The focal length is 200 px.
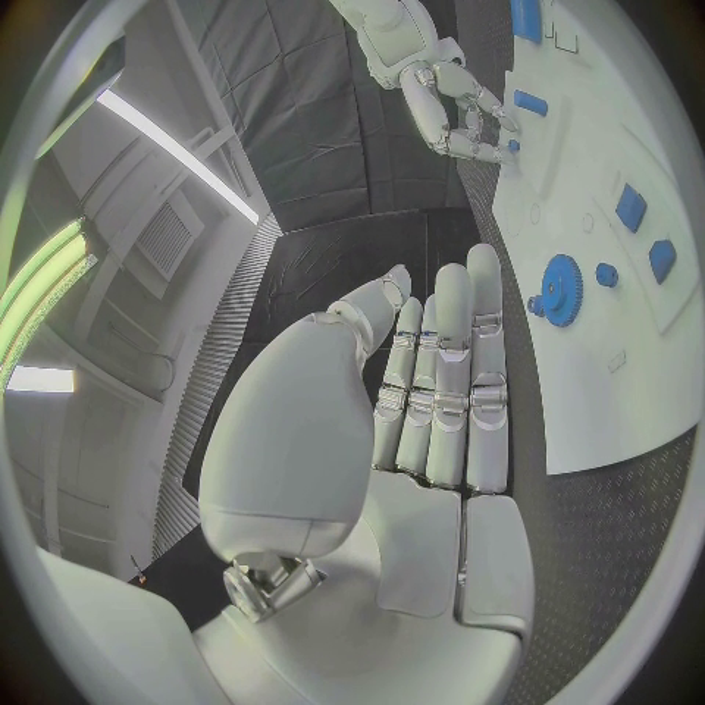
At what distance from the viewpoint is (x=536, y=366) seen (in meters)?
0.199

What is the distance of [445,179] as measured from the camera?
935 millimetres

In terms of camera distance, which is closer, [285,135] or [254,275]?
[285,135]

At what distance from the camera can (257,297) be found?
1200 millimetres

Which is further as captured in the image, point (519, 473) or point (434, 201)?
point (434, 201)

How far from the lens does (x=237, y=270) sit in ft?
4.671

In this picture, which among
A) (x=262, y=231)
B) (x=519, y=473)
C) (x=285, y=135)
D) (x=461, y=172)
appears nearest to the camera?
(x=519, y=473)

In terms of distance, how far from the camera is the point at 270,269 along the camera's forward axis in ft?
4.141

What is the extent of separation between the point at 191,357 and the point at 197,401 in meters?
0.394

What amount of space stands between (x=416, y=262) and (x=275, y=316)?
808mm

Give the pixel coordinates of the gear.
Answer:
[560, 284]

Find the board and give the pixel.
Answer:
[617,382]

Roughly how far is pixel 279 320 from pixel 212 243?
4.989 feet

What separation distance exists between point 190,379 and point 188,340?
1.152 feet

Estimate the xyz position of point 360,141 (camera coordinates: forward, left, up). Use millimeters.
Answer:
(865, -24, 935)

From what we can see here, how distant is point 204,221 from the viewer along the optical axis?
1.617m

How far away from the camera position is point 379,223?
1.138 meters

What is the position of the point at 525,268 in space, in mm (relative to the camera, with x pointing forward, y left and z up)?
(220, -246, 101)

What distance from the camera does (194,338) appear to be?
1298 millimetres
